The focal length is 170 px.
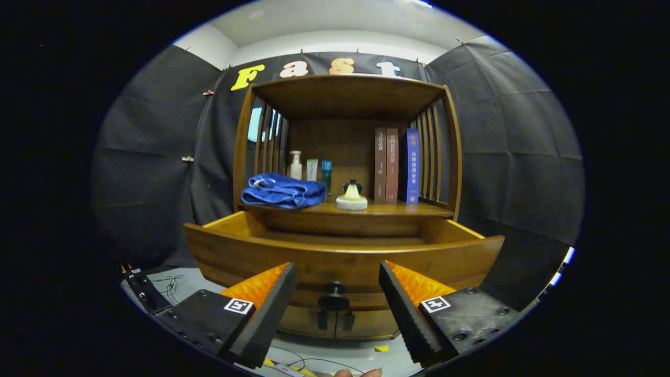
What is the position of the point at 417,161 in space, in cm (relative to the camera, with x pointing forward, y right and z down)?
(48.7, 24.5, -12.2)

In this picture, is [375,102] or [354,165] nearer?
[375,102]

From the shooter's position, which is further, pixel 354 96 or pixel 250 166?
pixel 250 166

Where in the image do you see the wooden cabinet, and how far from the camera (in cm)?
(345,94), 43.1 cm

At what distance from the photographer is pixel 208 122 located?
95.1 centimetres

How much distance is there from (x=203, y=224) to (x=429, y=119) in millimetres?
1531

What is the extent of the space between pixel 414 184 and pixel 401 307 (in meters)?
0.481

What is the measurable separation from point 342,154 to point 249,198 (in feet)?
1.408

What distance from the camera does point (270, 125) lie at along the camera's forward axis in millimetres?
510

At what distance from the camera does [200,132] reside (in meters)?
0.926

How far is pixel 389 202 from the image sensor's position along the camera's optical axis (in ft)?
1.660

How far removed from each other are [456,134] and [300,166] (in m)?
0.514

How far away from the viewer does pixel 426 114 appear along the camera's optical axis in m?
0.473

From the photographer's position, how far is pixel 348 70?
1.023 meters

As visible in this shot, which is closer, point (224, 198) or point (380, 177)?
point (380, 177)

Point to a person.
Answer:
[373, 374]

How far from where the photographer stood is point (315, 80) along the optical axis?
0.349m

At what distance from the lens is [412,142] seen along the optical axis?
19.09 inches

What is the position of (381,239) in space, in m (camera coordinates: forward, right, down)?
(0.476, 0.123, 0.146)
